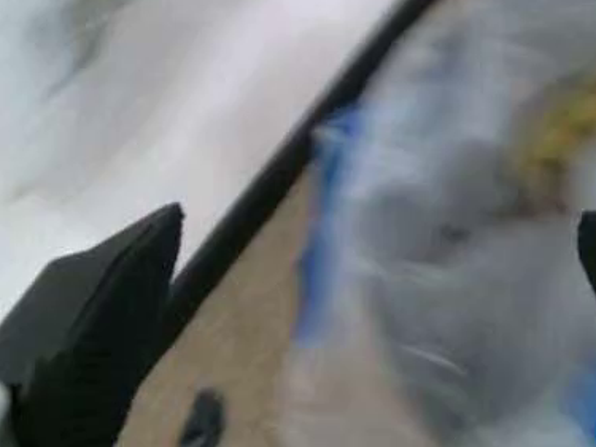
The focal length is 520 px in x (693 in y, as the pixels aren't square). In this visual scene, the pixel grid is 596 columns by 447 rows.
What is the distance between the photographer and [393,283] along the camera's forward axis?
257 mm

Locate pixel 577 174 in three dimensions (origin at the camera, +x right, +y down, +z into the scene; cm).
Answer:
(13.3, -1.8, 23.5)

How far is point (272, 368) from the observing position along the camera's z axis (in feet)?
1.793

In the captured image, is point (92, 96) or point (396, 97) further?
point (92, 96)

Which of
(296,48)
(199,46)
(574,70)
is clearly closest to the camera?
(574,70)

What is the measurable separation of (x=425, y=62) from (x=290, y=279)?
1.075ft

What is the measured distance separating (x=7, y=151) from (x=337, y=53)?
0.372 metres

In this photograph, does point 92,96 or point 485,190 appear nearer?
point 485,190

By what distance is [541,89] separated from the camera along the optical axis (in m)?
0.258

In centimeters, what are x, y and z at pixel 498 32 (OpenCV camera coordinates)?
(10.7, -7.6, 26.6)

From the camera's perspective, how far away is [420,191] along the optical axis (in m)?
0.264

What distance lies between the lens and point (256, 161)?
1.922ft

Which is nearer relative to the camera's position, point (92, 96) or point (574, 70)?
point (574, 70)

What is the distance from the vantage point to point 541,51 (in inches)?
10.24

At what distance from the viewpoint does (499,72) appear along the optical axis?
264 mm

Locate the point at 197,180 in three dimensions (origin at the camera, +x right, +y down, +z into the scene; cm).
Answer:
(-10.0, -3.3, 53.6)

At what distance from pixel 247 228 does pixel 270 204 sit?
3.6cm

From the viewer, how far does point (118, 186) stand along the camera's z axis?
472 millimetres

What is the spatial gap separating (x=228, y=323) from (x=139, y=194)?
0.503ft

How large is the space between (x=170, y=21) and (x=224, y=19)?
66 mm

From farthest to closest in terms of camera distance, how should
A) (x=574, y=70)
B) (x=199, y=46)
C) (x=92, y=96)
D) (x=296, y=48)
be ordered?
(x=296, y=48), (x=199, y=46), (x=92, y=96), (x=574, y=70)

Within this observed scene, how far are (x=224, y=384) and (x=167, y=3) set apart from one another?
29.2 centimetres

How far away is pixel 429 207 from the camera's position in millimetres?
262
